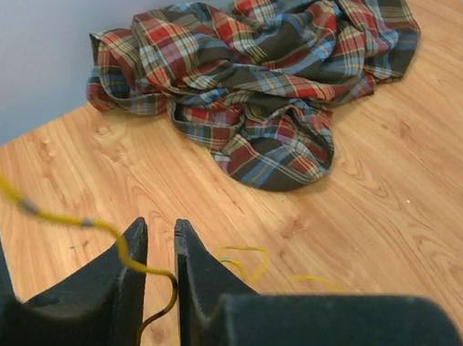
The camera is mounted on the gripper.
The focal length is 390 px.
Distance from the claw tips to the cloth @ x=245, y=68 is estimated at 13.3 inches.
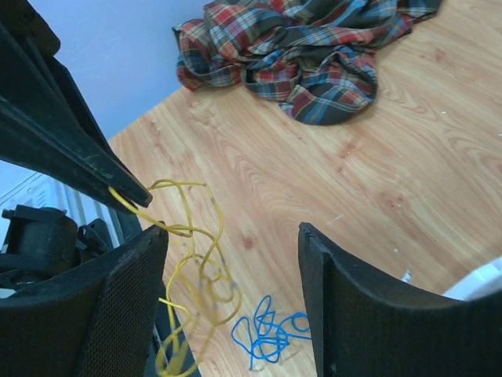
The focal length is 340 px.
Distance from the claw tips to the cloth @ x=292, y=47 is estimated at 14.7 inches.
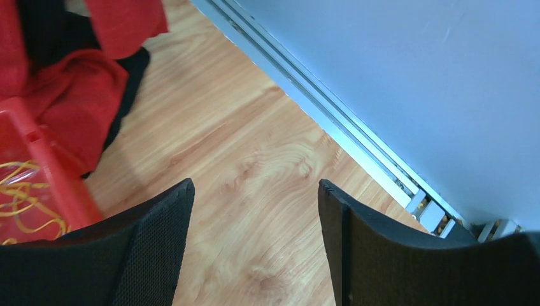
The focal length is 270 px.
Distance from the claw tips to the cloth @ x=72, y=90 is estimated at 8.7 inches.
